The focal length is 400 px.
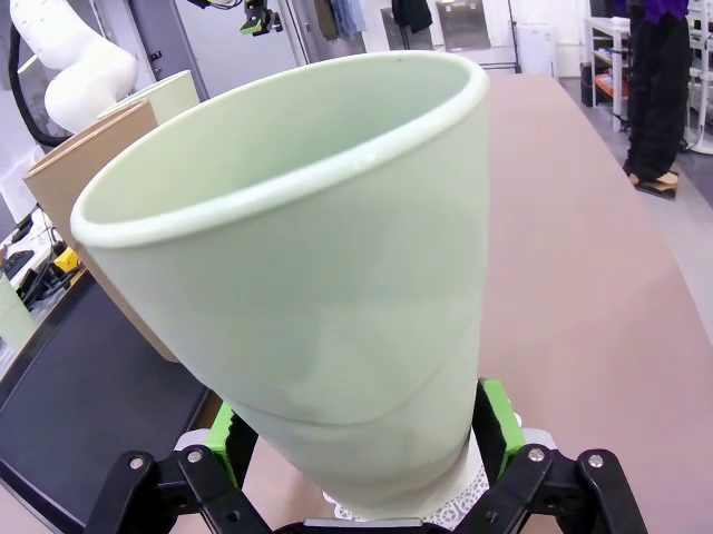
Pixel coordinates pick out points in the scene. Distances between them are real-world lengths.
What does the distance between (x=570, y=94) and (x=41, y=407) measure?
361.1 cm

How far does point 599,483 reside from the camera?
74 millimetres

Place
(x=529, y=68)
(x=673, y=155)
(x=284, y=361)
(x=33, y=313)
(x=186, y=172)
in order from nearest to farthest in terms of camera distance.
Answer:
(x=284, y=361), (x=186, y=172), (x=33, y=313), (x=673, y=155), (x=529, y=68)

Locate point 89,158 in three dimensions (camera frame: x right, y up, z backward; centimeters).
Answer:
(-12.9, 5.7, -15.5)

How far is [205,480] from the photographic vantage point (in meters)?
0.08

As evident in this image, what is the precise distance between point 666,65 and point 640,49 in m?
0.17

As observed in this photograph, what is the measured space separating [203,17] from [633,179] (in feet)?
13.06

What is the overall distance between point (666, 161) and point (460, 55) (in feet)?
7.78

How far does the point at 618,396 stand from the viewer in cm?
16.2

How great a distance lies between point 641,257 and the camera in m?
0.23

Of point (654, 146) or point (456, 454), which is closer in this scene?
point (456, 454)

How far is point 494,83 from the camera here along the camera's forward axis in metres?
0.58

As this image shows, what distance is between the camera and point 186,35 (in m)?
3.39

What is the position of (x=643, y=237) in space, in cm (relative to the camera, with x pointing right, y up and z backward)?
(19.9, 2.9, -23.9)

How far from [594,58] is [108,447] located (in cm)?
325.7

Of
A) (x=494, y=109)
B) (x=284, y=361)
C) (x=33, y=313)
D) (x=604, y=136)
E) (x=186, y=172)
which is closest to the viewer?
(x=284, y=361)

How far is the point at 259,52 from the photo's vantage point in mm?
3490

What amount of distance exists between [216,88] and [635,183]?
12.852ft

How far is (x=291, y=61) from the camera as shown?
11.589 ft

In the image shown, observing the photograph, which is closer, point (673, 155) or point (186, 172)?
point (186, 172)

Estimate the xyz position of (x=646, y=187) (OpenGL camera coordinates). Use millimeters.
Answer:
(1431, 460, -1659)

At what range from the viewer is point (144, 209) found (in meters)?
0.08

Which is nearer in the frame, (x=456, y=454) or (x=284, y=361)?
(x=284, y=361)
